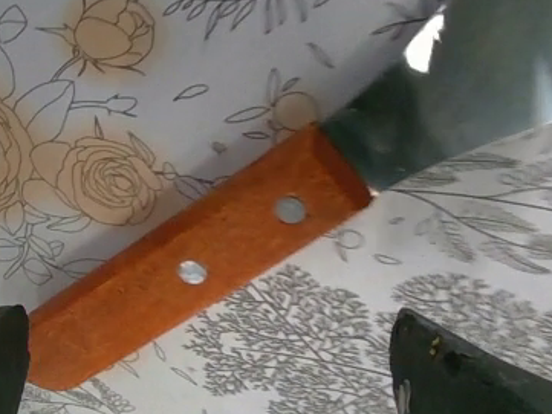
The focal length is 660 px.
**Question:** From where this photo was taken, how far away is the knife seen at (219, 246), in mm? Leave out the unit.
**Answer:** 155

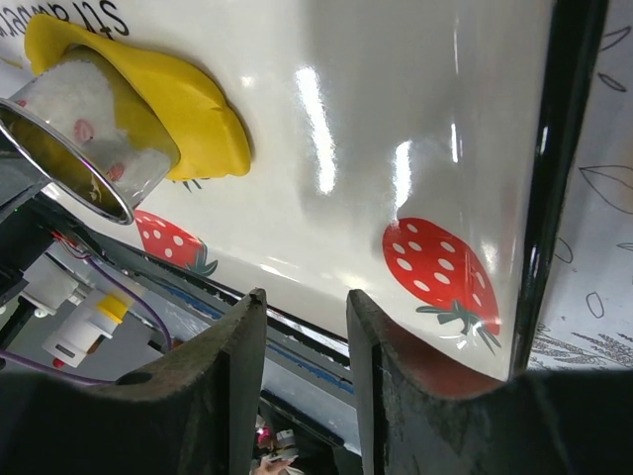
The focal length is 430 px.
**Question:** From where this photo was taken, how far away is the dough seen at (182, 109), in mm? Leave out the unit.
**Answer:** 143

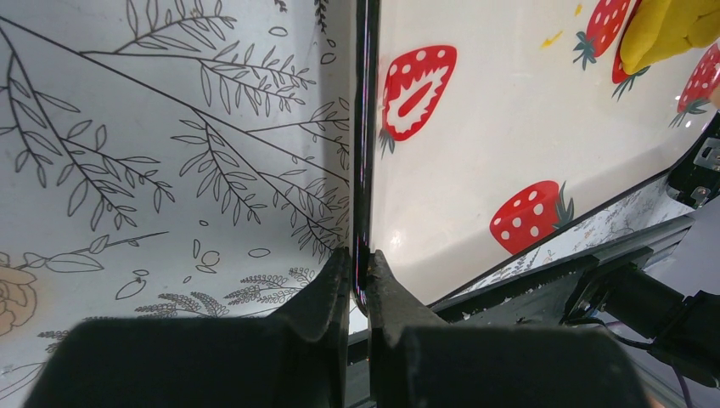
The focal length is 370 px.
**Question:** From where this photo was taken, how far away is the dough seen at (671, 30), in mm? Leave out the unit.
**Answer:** 189

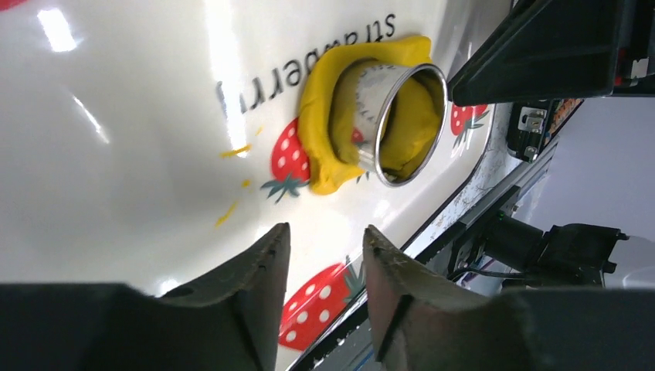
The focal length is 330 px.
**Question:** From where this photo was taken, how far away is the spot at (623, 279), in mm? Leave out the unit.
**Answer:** 333

